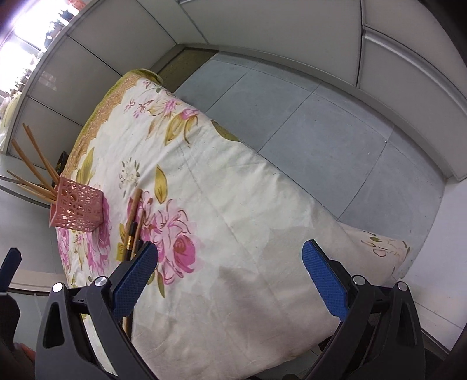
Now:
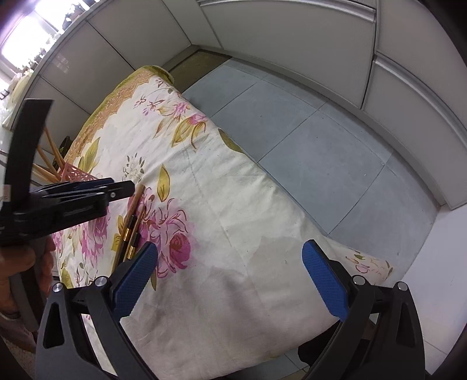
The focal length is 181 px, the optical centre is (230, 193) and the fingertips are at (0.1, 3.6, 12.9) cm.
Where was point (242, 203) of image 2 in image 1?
[245, 194]
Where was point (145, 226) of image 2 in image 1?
[147, 232]
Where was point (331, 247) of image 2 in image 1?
[346, 232]
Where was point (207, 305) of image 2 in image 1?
[220, 308]
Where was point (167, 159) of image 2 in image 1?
[162, 159]
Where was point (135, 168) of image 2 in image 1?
[131, 173]
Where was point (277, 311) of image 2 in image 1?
[296, 308]
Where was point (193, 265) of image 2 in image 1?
[200, 267]
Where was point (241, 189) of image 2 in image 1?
[242, 180]
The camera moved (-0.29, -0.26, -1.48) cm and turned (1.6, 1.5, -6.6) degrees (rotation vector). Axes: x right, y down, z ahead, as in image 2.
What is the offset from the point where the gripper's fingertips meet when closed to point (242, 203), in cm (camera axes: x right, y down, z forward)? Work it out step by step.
Match in image 1: (245, 194)
Lens distortion: small
Without the rotation = (245, 194) rotated by (-1.6, -1.5, 6.6) degrees = (240, 200)
Parallax in y = 200 − 203 = -3 px, too small to triangulate
Depth ≈ 18.0 cm
Right of the camera = (x − centre x) × depth ÷ focal length = (242 − 230) × 18.0 ÷ 181 = 1.2 cm
Down from the camera = (y − centre y) × depth ÷ focal length = (203 − 193) × 18.0 ÷ 181 = 1.0 cm
From the fingertips = (right, down, depth) − fingertips = (1.2, 1.0, 18.0) − (0.1, 3.6, 12.9) = (1.1, -2.6, 5.1) cm
If I closed now, would that point be between the fingertips? no
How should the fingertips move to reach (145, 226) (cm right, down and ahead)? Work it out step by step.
Match in image 1: (147, 232)
Lens distortion: small
Without the rotation = (147, 232) rotated by (-1.6, -1.5, 6.6) degrees = (136, 228)
Parallax in x = 136 − 145 = -9 px, too small to triangulate
Depth ≈ 22.2 cm
Right of the camera ≈ -11.5 cm
Down from the camera ≈ 4.5 cm
From the fingertips = (right, down, depth) − fingertips = (-11.5, 4.5, 22.2) − (0.1, 3.6, 12.9) = (-11.6, 0.9, 9.3) cm
If I closed now, would that point be between the fingertips? no
